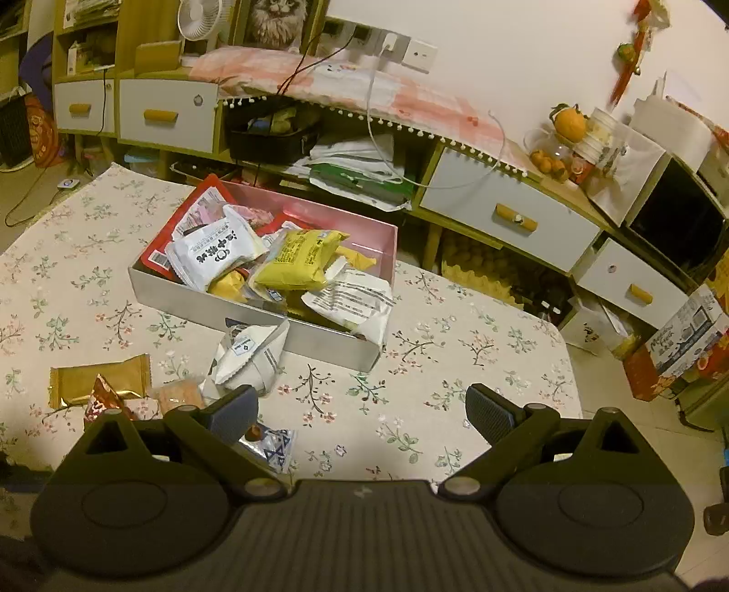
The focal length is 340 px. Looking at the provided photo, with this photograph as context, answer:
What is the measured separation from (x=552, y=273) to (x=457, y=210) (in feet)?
1.300

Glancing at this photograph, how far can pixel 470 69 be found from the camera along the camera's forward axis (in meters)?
0.736

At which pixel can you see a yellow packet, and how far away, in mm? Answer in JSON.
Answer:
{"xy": [299, 257], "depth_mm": 265}

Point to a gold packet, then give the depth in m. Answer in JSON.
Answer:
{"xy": [125, 377], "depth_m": 0.229}

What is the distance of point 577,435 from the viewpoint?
0.073 m

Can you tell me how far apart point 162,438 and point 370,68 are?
1.008 m

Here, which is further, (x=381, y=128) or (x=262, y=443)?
(x=381, y=128)

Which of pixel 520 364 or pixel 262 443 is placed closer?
pixel 262 443

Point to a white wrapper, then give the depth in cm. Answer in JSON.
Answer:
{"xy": [257, 356], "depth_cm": 23.6}

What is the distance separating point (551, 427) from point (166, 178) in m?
1.105

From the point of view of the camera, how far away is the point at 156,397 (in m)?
0.233

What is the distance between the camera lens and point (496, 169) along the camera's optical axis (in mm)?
666

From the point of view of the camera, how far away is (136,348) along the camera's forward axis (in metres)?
0.254

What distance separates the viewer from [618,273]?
0.726 metres

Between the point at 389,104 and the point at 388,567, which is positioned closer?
the point at 388,567

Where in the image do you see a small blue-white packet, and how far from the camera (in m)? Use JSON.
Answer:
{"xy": [269, 444], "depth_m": 0.227}

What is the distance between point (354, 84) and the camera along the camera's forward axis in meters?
0.640

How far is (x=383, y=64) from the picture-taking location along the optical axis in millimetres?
773

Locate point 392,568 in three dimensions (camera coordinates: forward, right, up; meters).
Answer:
(0.038, 0.004, -0.036)

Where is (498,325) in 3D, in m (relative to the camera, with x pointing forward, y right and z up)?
(0.410, 0.175, -0.020)

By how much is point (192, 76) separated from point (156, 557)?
910 millimetres
